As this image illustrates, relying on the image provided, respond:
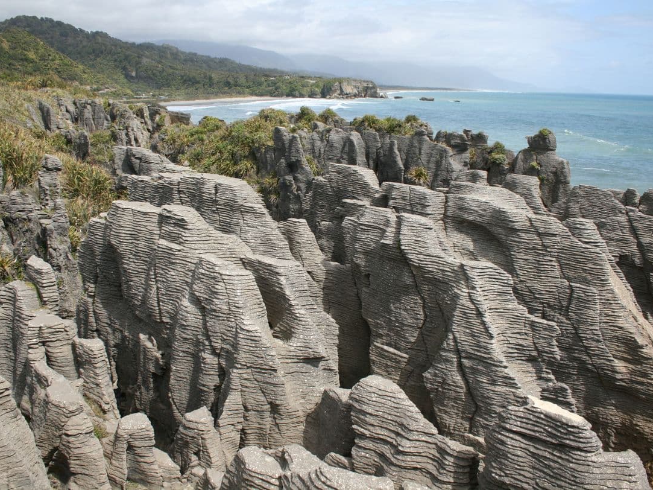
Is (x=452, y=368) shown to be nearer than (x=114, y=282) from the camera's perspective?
Yes

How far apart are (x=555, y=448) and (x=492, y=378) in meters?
2.88

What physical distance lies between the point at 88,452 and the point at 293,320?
448 centimetres

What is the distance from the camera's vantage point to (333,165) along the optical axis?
16227mm

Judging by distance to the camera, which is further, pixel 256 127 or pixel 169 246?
pixel 256 127

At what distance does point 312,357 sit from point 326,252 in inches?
196

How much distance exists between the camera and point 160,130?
154ft

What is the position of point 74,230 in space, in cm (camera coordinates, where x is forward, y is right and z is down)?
(1876, -915, -52)

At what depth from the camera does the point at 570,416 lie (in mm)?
7187

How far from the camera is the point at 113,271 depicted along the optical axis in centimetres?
1292

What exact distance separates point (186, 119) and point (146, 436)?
169 ft

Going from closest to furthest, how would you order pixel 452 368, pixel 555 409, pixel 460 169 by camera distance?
pixel 555 409, pixel 452 368, pixel 460 169

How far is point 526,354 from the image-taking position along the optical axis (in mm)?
10683

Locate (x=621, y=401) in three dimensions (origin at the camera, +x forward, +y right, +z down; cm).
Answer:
(1166, 651, 345)

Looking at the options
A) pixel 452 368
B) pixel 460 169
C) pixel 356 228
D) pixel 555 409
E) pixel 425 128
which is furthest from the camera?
pixel 425 128

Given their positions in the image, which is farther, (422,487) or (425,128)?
(425,128)

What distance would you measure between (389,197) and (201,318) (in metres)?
5.99

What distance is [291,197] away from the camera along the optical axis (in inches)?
1124

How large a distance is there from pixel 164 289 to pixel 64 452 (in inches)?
143

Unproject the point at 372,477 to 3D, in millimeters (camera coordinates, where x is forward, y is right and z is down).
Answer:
(7904, 691, 3500)

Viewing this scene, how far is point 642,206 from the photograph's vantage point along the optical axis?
16275 millimetres

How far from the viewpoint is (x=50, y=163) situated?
61.4 feet

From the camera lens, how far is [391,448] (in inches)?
336
